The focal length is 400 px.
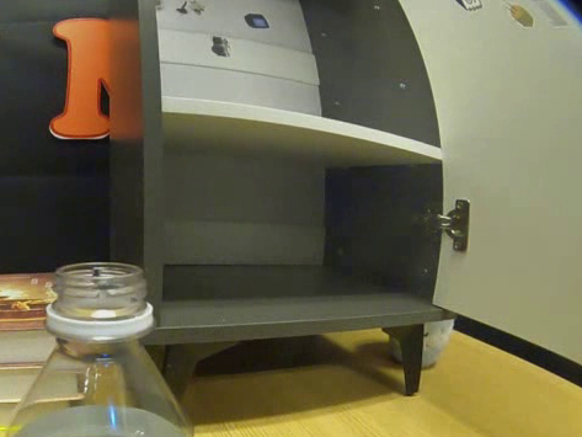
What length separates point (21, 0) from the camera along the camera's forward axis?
59.8 cm

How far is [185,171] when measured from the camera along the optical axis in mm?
555

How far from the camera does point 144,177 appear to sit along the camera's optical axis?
283mm

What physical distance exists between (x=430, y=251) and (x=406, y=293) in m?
0.067

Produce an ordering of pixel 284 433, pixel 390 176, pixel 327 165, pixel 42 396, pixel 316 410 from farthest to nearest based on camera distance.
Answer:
pixel 327 165
pixel 390 176
pixel 316 410
pixel 284 433
pixel 42 396

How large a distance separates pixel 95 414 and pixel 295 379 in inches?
17.02

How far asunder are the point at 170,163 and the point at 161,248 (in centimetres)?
28.4

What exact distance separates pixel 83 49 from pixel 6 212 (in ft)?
1.320

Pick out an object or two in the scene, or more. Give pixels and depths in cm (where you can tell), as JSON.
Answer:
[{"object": "dark cabinet", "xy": [268, 213], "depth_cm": 62.9}, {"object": "metal hinge", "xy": [457, 224]}]

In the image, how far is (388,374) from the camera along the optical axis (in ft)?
1.752

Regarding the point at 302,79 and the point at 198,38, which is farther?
the point at 302,79

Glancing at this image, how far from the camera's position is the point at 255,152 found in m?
0.540

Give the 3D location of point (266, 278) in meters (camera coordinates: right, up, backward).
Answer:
(-0.032, -0.088, -0.512)

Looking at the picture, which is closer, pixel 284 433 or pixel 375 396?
pixel 284 433

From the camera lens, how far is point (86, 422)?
89 millimetres

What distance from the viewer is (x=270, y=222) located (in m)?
0.630

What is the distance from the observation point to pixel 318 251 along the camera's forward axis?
2.233ft

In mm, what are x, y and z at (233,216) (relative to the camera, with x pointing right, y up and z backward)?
(-88, 3, -596)
